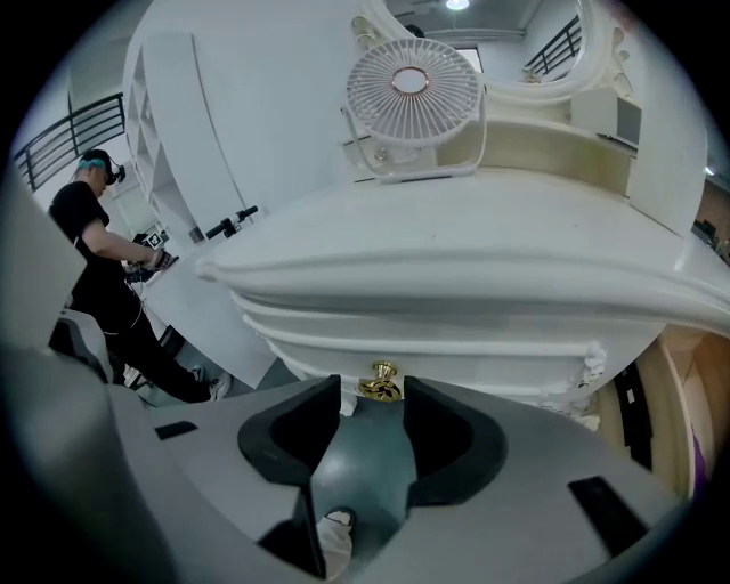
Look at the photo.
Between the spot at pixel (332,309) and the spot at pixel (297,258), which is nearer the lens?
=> The spot at pixel (297,258) is closer.
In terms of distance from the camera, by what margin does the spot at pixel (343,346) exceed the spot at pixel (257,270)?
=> by 3 cm
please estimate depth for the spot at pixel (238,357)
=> I'd say 76 cm.
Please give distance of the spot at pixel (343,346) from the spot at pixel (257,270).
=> Roughly 7 cm in a straight line.
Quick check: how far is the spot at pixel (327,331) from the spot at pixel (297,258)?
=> That's roughly 6 cm.
